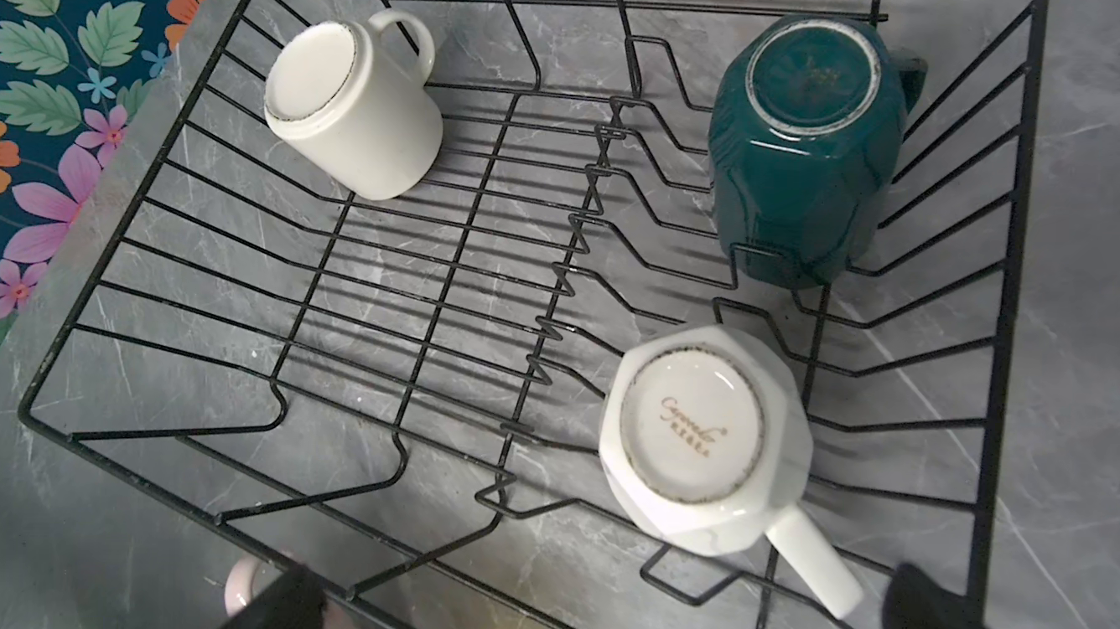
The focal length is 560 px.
<question>In the picture, would the white mug at pixel 350,105 be moved right or left to get to the dark green mug at pixel 819,91?</question>
<answer>right</answer>
<question>Does the white mug at pixel 350,105 measure over 0.04 m across?</question>
<answer>Yes</answer>
<question>To get to the white mug at pixel 350,105, which way along the depth axis does the dark green mug at pixel 819,91 move, closer to the camera or farther from it?</question>
<answer>farther</answer>
